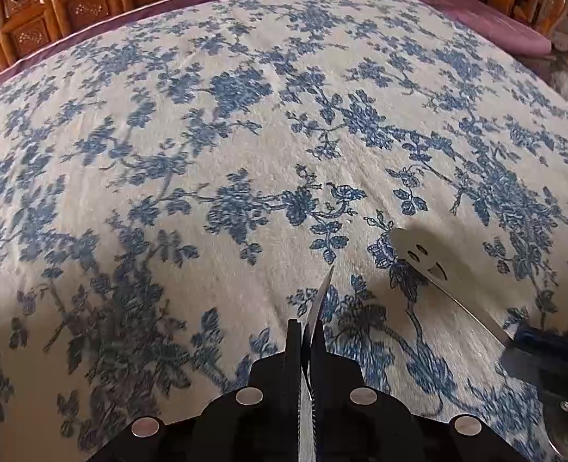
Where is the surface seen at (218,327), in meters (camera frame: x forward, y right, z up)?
(0.139, -0.028, -0.041)

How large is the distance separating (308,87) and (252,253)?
151 millimetres

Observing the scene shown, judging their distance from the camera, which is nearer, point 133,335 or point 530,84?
point 133,335

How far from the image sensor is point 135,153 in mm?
207

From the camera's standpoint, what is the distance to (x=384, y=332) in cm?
13.5

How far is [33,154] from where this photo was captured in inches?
8.63

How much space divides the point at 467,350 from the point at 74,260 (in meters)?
0.205

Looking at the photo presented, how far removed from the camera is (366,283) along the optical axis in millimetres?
149

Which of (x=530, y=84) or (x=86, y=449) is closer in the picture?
(x=86, y=449)

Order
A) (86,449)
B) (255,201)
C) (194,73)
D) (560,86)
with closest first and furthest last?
(86,449) → (255,201) → (194,73) → (560,86)

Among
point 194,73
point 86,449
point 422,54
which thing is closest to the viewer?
point 86,449

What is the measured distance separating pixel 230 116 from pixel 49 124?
0.603 feet

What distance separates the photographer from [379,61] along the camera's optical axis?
275mm

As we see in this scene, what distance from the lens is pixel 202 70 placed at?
0.880 ft

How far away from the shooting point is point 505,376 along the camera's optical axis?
0.118 meters

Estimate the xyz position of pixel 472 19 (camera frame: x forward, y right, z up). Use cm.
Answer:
(63.3, 47.0, 55.4)

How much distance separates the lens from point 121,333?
0.137 m

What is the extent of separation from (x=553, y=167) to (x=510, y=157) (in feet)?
0.148

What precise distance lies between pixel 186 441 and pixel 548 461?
0.514ft

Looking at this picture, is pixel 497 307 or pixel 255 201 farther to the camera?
pixel 255 201

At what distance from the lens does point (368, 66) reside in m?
0.267

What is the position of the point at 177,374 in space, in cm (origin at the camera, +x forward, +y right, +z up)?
(12.7, -4.6, -5.9)

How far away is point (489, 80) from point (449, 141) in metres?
0.145
